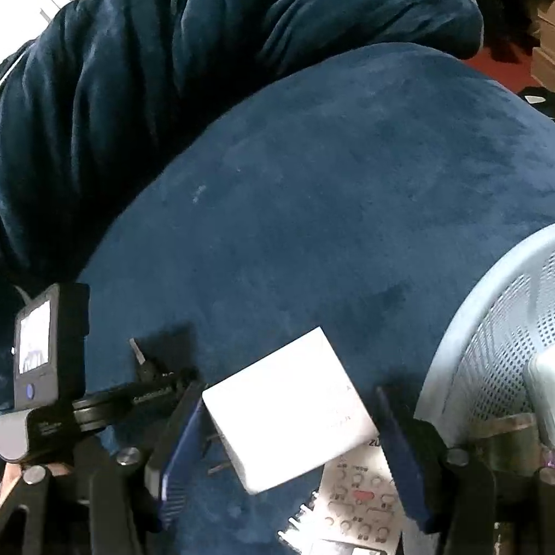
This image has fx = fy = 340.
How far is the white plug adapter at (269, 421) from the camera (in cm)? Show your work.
True span ≈ 4.7 cm
Edge pixels: (224, 444), (350, 380)
Span in the image = √((350 − 224)² + (444 − 380)²) = 141 px
Distance = focal length × true span / span in the image = 340 × 4.7 / 141 = 11.3 cm
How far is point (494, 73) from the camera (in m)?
0.897
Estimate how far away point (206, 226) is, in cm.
35.2
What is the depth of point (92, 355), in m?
0.353
